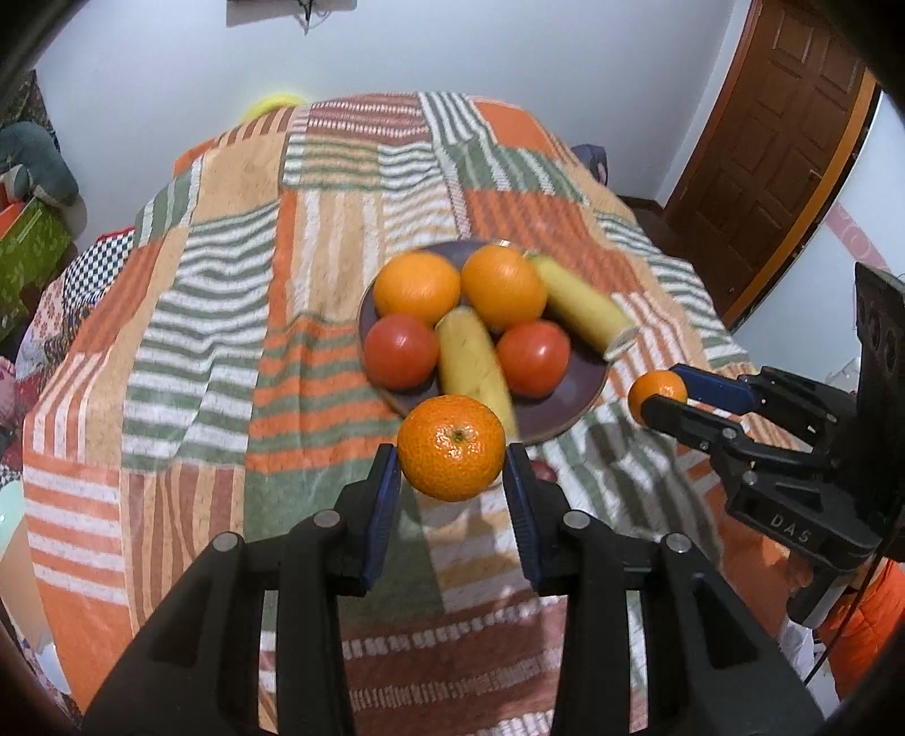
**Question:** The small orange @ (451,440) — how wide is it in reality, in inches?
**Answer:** About 1.4 in

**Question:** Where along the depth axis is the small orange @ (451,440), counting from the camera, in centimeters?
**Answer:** About 10.5 cm

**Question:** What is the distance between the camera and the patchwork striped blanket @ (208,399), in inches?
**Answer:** About 7.6 in

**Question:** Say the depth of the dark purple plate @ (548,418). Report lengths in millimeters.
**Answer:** About 226 mm

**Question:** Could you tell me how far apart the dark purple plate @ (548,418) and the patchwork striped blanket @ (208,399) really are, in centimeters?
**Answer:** About 23.2 cm

